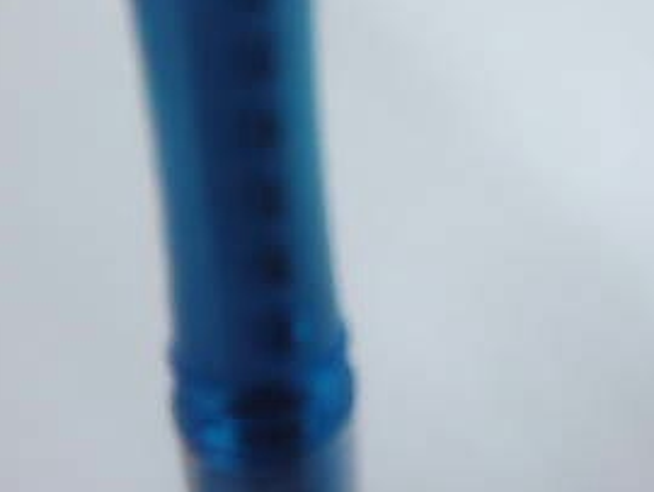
The distance between the lens and the spot at pixel (x=323, y=1) is 36.4 cm.
The camera is separated from the spot at pixel (x=643, y=204) by 32.2 cm.
In camera coordinates, the spot at pixel (x=587, y=192) has a depth of 32.7 cm.
